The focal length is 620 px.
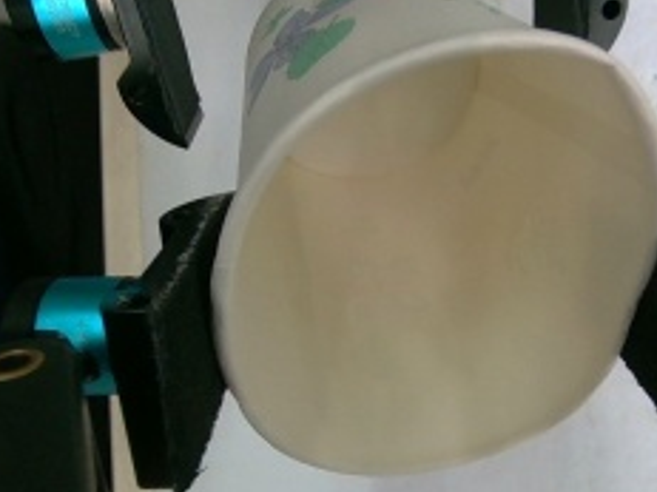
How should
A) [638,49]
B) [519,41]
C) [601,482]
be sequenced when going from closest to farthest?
[519,41] < [601,482] < [638,49]

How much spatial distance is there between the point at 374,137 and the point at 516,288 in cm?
5.5

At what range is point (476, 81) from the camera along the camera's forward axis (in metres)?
0.133

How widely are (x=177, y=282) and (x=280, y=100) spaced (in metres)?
0.025

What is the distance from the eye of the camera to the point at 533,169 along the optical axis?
0.108 meters

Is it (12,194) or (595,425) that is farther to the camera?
(12,194)

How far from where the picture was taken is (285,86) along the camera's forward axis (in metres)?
0.078

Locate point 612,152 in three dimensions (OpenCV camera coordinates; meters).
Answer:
(0.040, -0.013, 0.085)

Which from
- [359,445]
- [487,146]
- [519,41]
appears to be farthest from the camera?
[487,146]

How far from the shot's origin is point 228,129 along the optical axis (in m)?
0.227

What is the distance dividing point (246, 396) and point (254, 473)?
0.121 metres

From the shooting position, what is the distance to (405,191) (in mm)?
148

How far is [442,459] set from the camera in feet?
0.328

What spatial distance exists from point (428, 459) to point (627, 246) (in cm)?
4.6

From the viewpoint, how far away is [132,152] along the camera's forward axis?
22.6cm

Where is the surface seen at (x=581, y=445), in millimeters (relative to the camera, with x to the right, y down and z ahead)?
(83, 65, 193)

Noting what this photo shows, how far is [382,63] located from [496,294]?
0.201 feet

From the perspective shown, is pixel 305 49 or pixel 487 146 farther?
pixel 487 146

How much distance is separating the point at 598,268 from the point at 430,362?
0.034m

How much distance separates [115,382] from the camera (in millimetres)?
74

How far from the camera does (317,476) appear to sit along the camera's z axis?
0.635 feet

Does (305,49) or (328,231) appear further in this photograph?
(328,231)

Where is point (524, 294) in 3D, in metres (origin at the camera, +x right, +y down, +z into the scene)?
(0.036, 0.009, 0.109)
